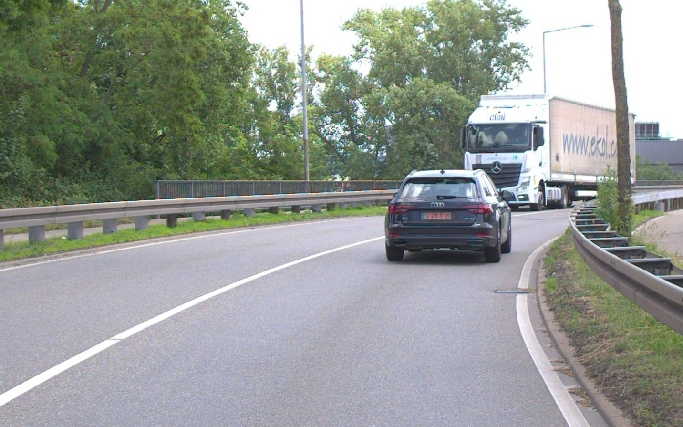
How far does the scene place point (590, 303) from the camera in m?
16.8

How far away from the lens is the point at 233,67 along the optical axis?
45.7 meters

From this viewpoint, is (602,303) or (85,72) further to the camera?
(85,72)

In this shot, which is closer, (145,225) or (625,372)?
(625,372)

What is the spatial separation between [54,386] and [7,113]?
25600mm

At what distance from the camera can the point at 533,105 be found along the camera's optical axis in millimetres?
57246

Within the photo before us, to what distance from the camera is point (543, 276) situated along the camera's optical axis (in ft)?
75.1

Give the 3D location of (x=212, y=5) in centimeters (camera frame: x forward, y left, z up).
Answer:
(4819, 383, 609)

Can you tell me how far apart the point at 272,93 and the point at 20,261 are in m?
31.4

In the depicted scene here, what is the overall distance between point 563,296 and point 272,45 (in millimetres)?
29857

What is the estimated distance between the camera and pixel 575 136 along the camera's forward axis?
196ft

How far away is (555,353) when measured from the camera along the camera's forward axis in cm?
1368

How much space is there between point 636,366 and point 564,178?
47.5m

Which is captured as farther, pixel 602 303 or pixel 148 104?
pixel 148 104

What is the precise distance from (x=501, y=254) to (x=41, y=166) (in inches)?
605

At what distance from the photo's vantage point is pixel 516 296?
63.5ft

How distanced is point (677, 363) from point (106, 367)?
13.7ft

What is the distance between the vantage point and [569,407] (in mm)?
10678

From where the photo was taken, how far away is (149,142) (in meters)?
49.8

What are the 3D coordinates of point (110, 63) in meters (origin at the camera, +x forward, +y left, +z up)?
(41.79, 5.91, 3.82)

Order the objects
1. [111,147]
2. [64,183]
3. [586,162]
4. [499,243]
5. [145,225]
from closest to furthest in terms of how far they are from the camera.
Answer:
1. [499,243]
2. [145,225]
3. [64,183]
4. [111,147]
5. [586,162]

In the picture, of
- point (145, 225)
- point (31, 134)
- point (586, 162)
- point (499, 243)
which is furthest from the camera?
point (586, 162)

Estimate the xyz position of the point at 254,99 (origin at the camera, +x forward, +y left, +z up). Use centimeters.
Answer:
(4813, 255, 332)
